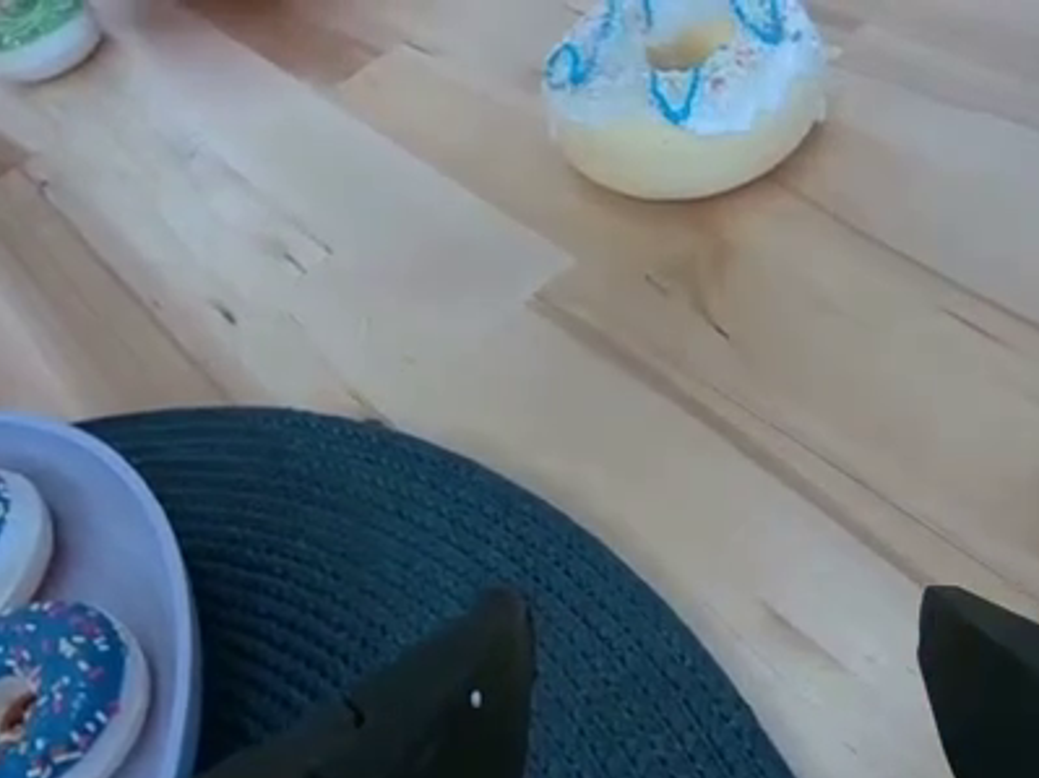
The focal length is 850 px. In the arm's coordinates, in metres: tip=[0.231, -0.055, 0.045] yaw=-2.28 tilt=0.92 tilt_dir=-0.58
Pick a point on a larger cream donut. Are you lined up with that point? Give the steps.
Larger cream donut: at (683, 79)
Spot straight below the gripper: (758, 732)
Offset right in the picture ≈ -0.007 m
Offset up in the picture ≈ 0.162 m
Picture right, in the arm's axes = (cos(yaw), sin(yaw)) = (cos(-2.28), sin(-2.28)) = (-0.651, -0.759)
Picture up, in the arm's axes = (-sin(yaw), cos(yaw)) = (0.759, -0.651)
Move = offset right · picture right + offset up · picture up = -0.007 · (-0.651, -0.759) + 0.162 · (0.759, -0.651) = (0.128, -0.100) m
New position = tip + move = (0.231, -0.055) + (0.128, -0.100) = (0.359, -0.155) m
Length of the move = √(0.128² + (-0.100)²) = 0.162 m
Lined up (within 0.02 m)? 0.162 ≥ 0.02, so no
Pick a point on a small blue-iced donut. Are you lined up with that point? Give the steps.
Small blue-iced donut: at (16, 724)
Spot straight below the gripper: (758, 732)
Offset right in the picture ≈ -0.148 m
Offset up in the picture ≈ 0.003 m
Picture right, in the arm's axes = (cos(yaw), sin(yaw)) = (cos(-2.28), sin(-2.28)) = (-0.651, -0.759)
Picture up, in the arm's axes = (-sin(yaw), cos(yaw)) = (0.759, -0.651)
Move = offset right · picture right + offset up · picture up = -0.148 · (-0.651, -0.759) + 0.003 · (0.759, -0.651) = (0.099, 0.110) m
New position = tip + move = (0.231, -0.055) + (0.099, 0.110) = (0.330, 0.055) m
Length of the move = √(0.099² + 0.110²) = 0.148 m
Lined up (within 0.02 m)? 0.148 ≥ 0.02, so no
